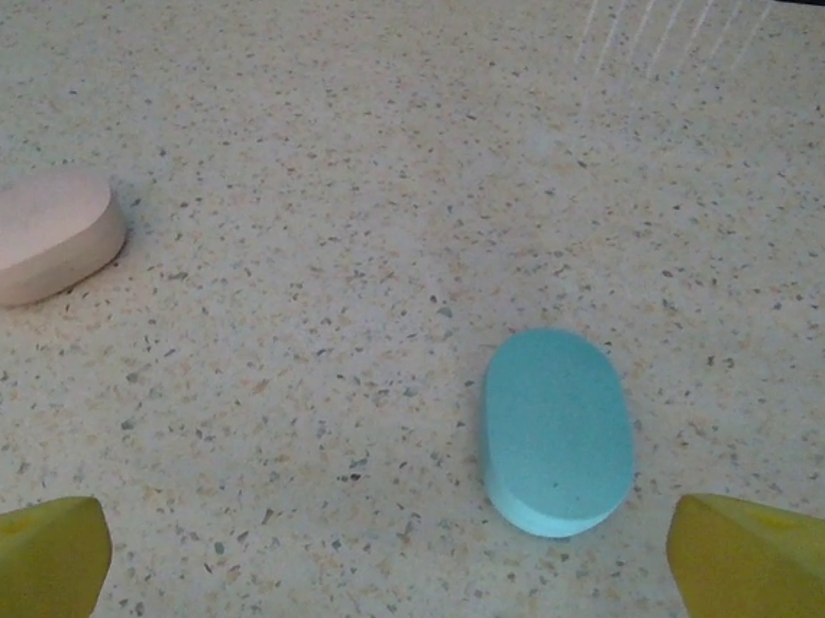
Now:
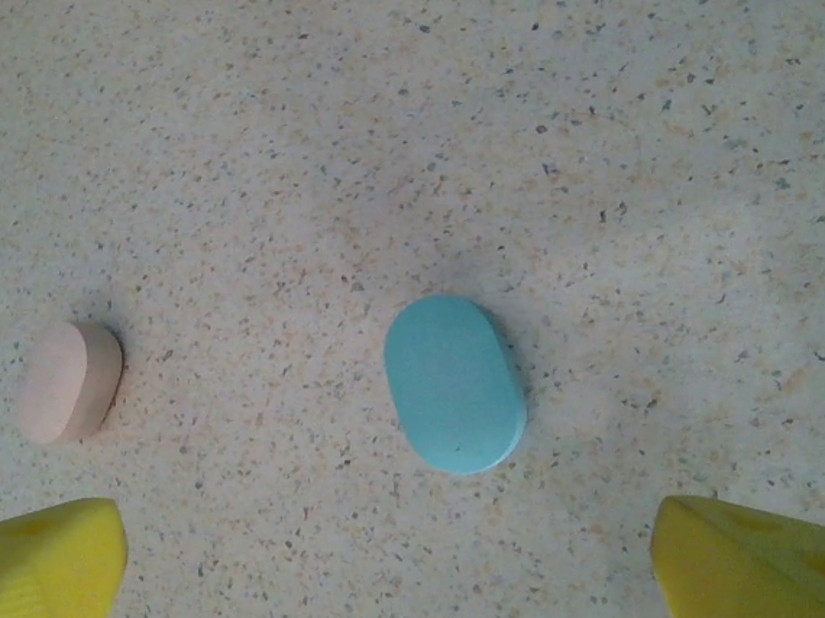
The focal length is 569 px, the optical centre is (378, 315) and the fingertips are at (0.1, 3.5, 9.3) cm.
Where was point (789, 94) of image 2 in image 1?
out of view
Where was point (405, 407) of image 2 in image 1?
[501, 422]
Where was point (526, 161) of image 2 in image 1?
[647, 289]
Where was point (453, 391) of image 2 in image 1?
[564, 423]
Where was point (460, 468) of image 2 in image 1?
[544, 508]
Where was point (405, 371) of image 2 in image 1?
[513, 385]
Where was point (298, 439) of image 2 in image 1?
[302, 426]
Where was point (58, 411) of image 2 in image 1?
[16, 246]
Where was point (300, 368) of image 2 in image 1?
[342, 356]
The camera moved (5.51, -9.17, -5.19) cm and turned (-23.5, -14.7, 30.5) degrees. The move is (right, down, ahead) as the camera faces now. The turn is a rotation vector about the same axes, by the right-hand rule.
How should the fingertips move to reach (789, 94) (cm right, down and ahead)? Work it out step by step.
Match in image 1: out of view, so can't triangulate
Depth ≈ 17.4 cm
Right of the camera ≈ 12.8 cm
Down from the camera ≈ -6.9 cm
Offset = (right, down, depth) − fingertips = (12.8, -6.9, 17.4) − (0.1, 3.5, 9.3) = (12.7, -10.4, 8.1) cm
If I closed now, would that point be between the fingertips? no
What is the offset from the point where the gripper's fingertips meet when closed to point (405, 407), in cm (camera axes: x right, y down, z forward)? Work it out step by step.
Match in image 1: (501, 422)
Lens distortion: small
Corrected for the turn = (501, 422) rotated by (23.5, 14.7, -30.5) degrees = (646, 62)
Shift in y = 62 − 407 = -345 px
Pixels from centre = 62 − 315 = -253 px
Depth = (focal length × move down − pixels from centre × move ahead) / shift = (569 × (-9.17) − (-253) × (-5.19)) / (-345) = (-5217.73 − 1313.07) / (-345) = -6530.8 / (-345) = 18.9 cm
Right of the camera = (x − centre x) × depth / focal length = (405 − 378) × 18.9 / 569 = 0.9 cm
Down from the camera = (y − centre y) × depth / focal length = (407 − 315) × 18.9 / 569 = 3.1 cm
Offset = (right, down, depth) − fingertips = (0.9, 3.1, 18.9) − (0.1, 3.5, 9.3) = (0.8, -0.4, 9.6) cm
If I closed now, would that point be between the fingertips? no
